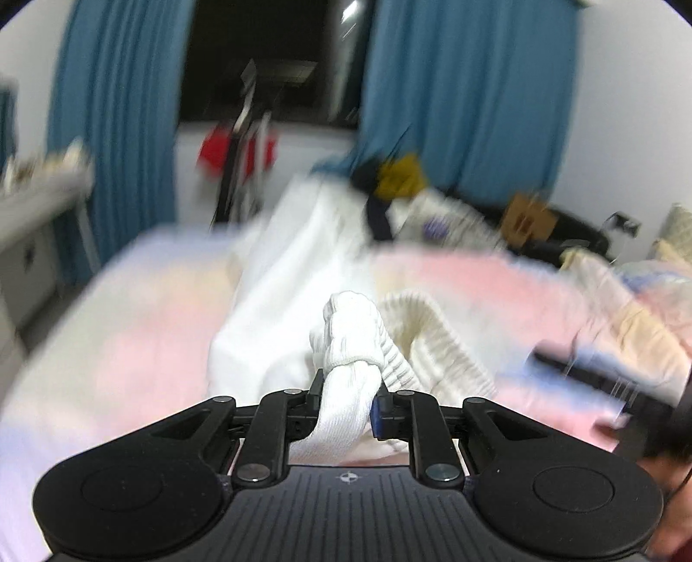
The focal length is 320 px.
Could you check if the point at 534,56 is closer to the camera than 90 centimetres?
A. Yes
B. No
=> B
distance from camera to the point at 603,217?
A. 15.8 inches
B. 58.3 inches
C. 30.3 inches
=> B
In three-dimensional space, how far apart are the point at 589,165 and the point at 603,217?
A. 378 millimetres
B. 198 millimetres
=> A
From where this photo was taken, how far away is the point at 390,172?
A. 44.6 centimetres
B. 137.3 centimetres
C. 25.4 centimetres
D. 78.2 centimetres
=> B
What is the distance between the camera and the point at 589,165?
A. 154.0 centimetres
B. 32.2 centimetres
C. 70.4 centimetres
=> A
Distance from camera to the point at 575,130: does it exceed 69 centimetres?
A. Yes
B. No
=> A
